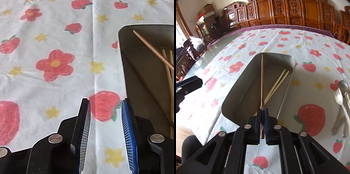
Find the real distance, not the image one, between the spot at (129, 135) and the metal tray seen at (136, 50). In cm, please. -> Roughly 25.1 cm in a straight line.
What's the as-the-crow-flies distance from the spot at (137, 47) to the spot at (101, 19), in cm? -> Approximately 11.6 cm.
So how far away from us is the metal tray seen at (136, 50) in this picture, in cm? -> It's roughly 31.5 cm from the lens.
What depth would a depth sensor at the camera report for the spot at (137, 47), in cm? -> Close to 31.3 cm.
